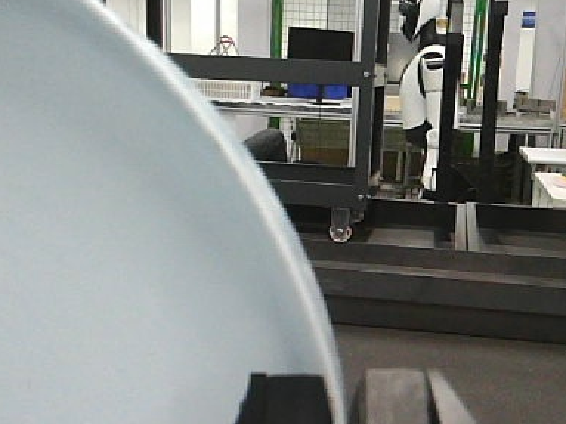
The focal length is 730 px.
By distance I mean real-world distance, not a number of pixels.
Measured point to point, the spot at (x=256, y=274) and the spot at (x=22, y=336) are 2 in apart.
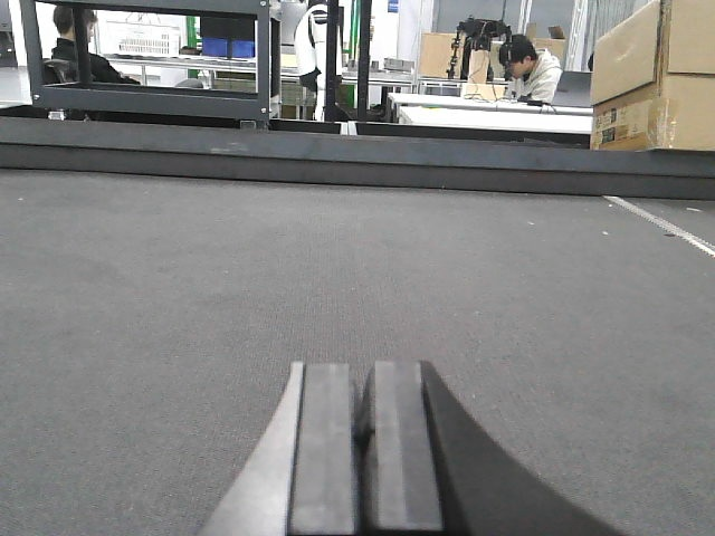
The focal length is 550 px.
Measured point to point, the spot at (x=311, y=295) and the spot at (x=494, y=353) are 7 in apart.
